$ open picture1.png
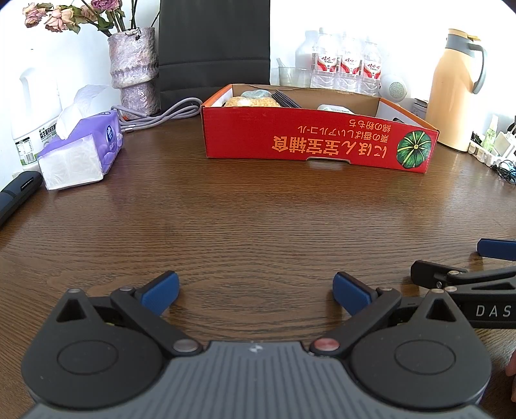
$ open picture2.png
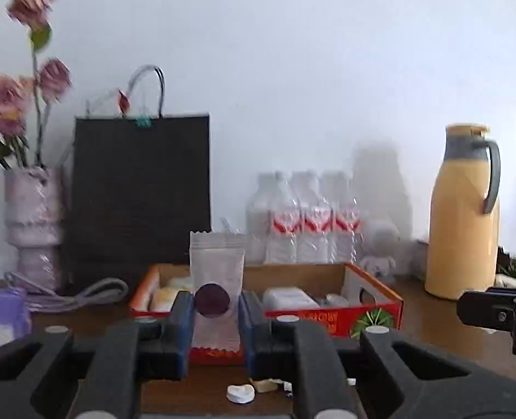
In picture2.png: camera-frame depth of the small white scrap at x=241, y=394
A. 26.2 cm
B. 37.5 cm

B

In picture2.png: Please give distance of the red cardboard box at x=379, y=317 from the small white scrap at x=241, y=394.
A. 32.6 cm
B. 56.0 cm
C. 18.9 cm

C

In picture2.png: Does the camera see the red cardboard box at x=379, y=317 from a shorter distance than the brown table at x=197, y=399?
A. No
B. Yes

A

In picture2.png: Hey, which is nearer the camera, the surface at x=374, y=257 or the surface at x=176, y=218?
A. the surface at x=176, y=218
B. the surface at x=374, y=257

A

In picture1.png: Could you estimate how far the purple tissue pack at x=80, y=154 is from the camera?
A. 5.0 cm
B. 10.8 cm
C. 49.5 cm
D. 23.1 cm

D

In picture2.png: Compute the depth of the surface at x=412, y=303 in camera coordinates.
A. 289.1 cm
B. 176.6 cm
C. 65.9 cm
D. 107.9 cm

C

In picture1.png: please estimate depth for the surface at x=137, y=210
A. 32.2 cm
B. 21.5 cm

B

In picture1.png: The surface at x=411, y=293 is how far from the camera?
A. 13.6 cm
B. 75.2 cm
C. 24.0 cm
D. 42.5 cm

A

